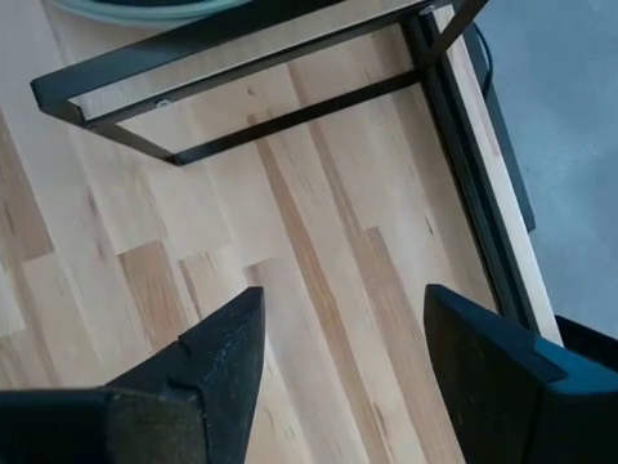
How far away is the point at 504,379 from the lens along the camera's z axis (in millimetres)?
70

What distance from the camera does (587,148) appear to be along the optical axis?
3.901 ft

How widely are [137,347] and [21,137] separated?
0.19m

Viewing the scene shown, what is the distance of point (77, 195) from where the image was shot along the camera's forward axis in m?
0.33

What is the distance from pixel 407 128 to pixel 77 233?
276mm

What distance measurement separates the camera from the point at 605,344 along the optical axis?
1.158 feet

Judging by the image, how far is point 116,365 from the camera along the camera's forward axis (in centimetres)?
33.5

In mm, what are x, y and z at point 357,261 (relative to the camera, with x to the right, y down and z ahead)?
(39, 23, 338)

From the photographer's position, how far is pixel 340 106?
332 mm

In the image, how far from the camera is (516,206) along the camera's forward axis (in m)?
0.33

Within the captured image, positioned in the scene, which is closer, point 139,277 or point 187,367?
point 187,367

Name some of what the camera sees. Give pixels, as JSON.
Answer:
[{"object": "shelf", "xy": [236, 77]}]

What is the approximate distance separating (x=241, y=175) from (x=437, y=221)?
0.530 feet

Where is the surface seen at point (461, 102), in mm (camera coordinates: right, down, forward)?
(117, -99, 319)

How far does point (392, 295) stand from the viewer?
1.116 ft

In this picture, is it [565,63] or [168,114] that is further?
[565,63]

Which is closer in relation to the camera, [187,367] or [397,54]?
[187,367]

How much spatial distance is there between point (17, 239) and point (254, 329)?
1.074 ft
